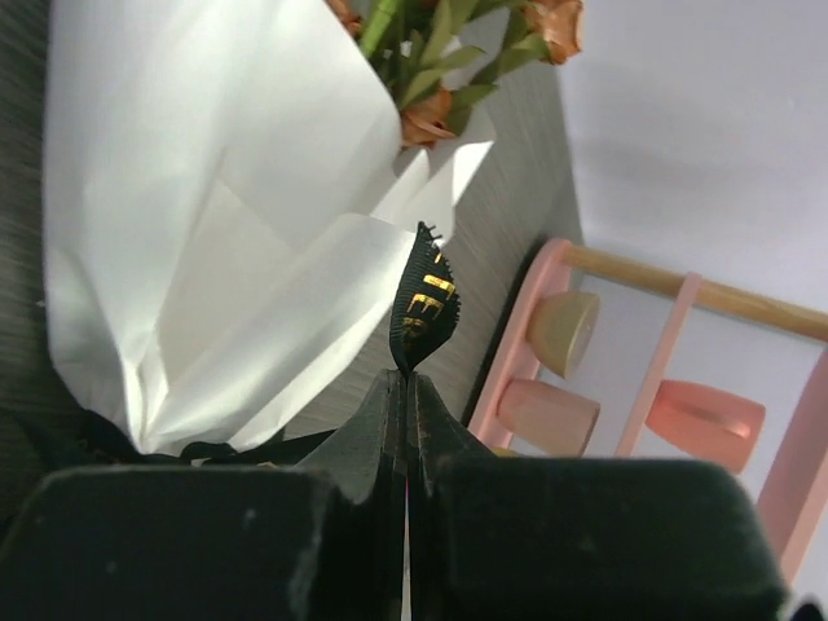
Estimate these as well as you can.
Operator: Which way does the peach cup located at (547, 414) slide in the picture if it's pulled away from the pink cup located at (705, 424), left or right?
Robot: left
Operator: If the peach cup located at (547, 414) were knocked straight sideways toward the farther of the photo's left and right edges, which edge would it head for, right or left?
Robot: left
